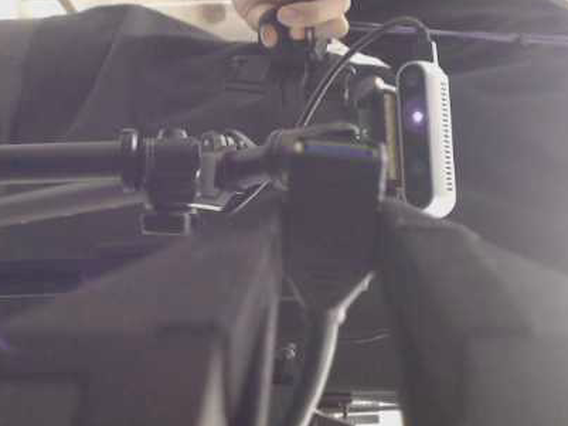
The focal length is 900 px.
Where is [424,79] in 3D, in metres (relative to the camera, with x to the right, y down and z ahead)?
(0.084, -0.079, 0.534)

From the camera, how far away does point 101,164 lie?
57.6 cm

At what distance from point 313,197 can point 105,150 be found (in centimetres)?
43.6

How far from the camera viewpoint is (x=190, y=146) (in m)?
0.57

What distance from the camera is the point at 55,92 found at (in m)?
1.15

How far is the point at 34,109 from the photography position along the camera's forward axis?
114.0 centimetres

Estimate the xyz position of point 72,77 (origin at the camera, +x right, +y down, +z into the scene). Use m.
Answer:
(-0.273, -0.175, 1.158)

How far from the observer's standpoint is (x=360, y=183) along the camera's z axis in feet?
0.52

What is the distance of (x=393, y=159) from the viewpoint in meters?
0.53

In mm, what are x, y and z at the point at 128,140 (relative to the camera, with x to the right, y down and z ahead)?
(-100, -46, 577)

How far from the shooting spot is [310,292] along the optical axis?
16.4cm

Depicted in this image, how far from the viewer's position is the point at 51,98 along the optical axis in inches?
45.09

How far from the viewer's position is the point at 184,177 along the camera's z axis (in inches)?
22.55
